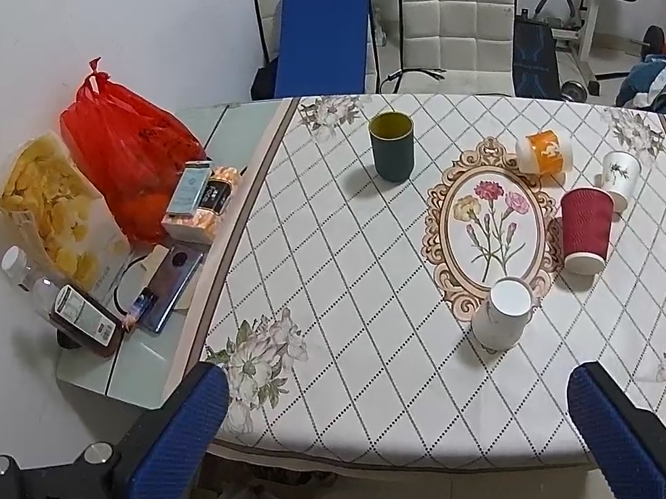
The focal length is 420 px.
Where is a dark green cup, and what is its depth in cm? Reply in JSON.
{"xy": [391, 144], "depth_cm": 64.5}
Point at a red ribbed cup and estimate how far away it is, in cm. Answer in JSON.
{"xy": [586, 230], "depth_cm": 56.2}
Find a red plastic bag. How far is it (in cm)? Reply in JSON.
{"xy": [122, 162], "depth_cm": 60.4}
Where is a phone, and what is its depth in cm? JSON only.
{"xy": [168, 287], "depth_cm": 62.4}
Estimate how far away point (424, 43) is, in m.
1.387
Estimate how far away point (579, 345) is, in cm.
53.3
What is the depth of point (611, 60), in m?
2.276
